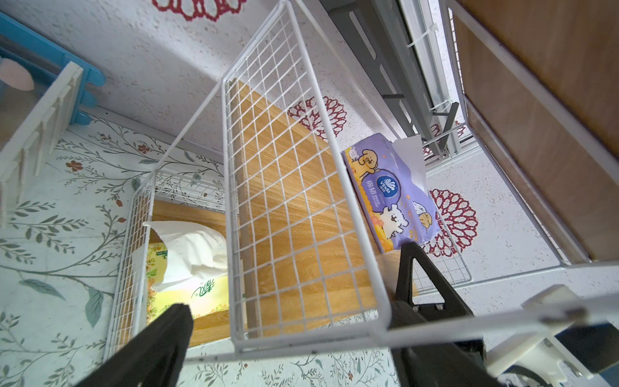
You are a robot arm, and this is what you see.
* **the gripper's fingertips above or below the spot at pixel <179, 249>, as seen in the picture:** below
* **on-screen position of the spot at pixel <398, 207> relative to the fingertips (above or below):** above
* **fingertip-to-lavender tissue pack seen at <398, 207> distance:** 20.2 centimeters
